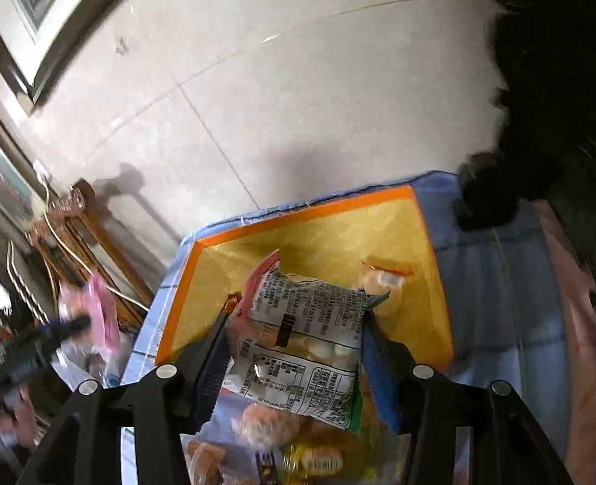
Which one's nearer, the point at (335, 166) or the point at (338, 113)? the point at (338, 113)
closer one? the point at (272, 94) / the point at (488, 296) the point at (488, 296)
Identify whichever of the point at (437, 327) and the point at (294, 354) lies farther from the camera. the point at (437, 327)
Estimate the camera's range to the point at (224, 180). 0.528 meters
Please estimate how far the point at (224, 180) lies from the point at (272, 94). 0.211 meters
